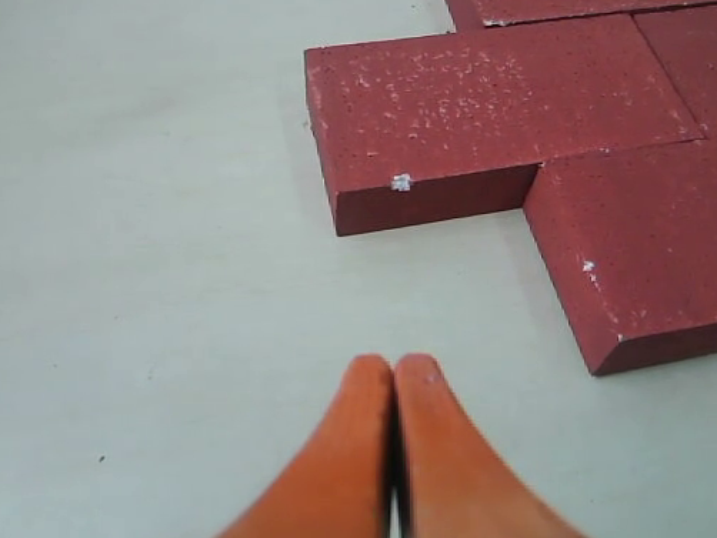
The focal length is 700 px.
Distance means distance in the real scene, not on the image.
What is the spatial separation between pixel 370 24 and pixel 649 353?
1.050ft

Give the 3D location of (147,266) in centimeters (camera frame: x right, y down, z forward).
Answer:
(-12.6, -0.2, 42.8)

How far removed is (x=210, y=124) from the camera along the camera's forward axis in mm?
483

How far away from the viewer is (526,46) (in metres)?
0.464

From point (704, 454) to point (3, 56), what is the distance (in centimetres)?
52.1

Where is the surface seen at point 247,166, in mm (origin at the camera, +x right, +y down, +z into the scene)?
(-74, -69, 468)

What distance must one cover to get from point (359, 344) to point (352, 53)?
0.191 m

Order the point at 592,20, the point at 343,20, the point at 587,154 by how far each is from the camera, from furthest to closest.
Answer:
the point at 343,20, the point at 592,20, the point at 587,154

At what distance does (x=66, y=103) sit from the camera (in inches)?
19.18

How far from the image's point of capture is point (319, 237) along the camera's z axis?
443mm

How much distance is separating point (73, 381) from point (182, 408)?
0.061 m

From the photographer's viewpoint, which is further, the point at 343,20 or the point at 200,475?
the point at 343,20

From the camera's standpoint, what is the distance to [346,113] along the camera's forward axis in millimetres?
430

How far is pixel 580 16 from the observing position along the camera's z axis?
1.585ft

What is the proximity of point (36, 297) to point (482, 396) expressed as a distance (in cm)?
26.0

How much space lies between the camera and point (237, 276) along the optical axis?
0.427 m

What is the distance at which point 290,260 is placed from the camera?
433 mm

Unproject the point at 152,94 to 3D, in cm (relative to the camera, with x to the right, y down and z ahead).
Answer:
(-14.5, -12.2, 49.4)

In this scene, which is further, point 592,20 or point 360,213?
point 592,20

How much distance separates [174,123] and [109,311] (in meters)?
0.143

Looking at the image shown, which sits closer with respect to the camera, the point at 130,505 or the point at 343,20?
the point at 130,505

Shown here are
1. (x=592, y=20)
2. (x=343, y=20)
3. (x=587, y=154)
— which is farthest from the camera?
(x=343, y=20)

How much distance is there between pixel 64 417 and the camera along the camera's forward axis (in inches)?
15.09
